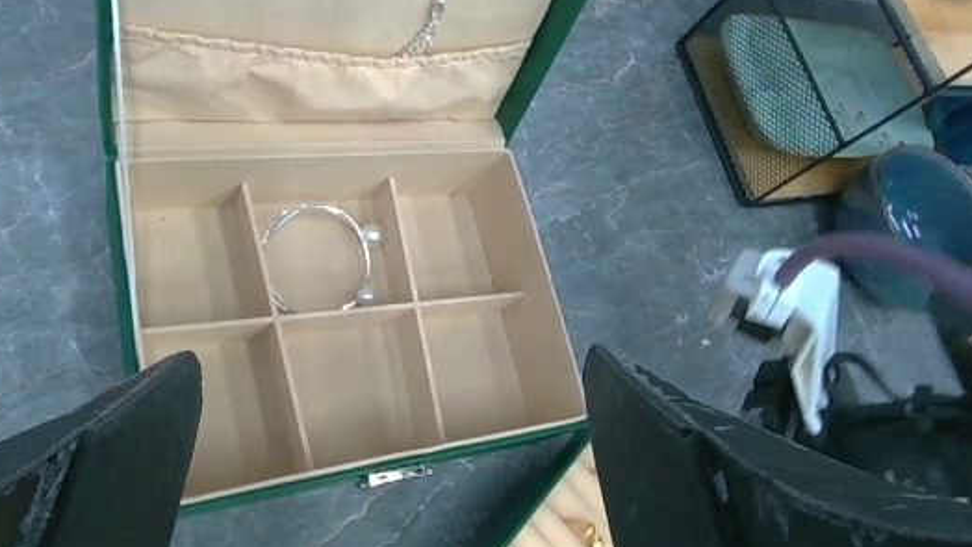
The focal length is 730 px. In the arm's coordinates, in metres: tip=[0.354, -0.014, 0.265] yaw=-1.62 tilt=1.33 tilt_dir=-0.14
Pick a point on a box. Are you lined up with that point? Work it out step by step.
Box: at (340, 10)
Going straight down, the gripper lands at: (247, 502)
Gap right in the picture: about 0.014 m
Gap up in the picture: about 0.215 m
Picture right, in the arm's axes = (cos(yaw), sin(yaw)) = (cos(-1.62), sin(-1.62)) = (-0.049, -0.999)
Picture up, in the arm's axes = (-sin(yaw), cos(yaw)) = (0.999, -0.049)
Move = gap right * picture right + gap up * picture up = 0.014 * (-0.049, -0.999) + 0.215 * (0.999, -0.049) = (0.214, -0.025) m
New position = tip + move = (0.354, -0.014) + (0.214, -0.025) = (0.568, -0.039) m
Distance to move = sqrt(0.214^2 + (-0.025)^2) = 0.215 m
Lined up (within 0.02 m)? 0.215 >= 0.02, so no
